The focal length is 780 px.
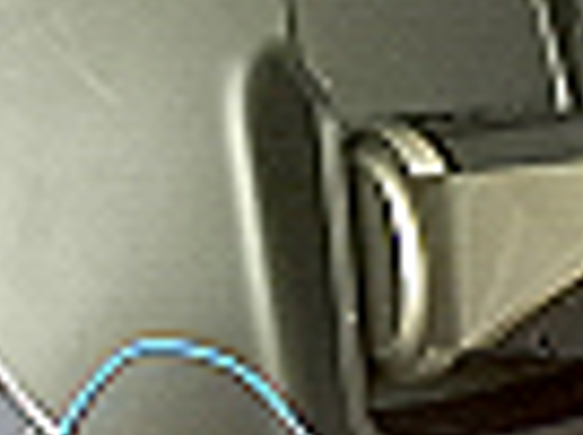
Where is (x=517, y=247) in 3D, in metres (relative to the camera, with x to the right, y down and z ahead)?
(0.087, 0.012, 0.302)

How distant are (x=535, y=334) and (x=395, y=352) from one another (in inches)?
2.90

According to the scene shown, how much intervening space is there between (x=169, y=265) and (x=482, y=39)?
258 millimetres

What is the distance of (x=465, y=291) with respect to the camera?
326 mm

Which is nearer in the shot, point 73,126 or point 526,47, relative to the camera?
point 73,126

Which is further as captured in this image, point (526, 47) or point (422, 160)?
point (526, 47)

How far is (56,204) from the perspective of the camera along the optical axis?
15.18 inches

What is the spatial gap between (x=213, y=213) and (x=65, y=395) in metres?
0.118

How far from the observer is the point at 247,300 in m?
0.408

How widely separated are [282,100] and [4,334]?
0.181 m

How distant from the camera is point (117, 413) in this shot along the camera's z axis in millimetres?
379

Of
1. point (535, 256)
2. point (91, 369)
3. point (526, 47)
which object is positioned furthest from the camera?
point (526, 47)

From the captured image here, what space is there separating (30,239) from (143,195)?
0.059 meters

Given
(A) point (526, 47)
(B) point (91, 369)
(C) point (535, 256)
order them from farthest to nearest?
1. (A) point (526, 47)
2. (B) point (91, 369)
3. (C) point (535, 256)

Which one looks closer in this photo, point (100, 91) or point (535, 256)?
point (535, 256)

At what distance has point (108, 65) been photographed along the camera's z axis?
1.319 ft

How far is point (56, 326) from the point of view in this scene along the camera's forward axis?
0.378 m

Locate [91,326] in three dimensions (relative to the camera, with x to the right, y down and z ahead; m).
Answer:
(-0.099, 0.054, 0.383)

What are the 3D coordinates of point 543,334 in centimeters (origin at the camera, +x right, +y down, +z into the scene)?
(10.0, 4.7, 30.9)

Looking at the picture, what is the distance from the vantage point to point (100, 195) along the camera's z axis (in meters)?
0.393

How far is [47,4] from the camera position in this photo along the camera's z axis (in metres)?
0.397

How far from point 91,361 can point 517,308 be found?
205mm

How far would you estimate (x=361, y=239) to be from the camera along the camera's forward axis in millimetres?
382
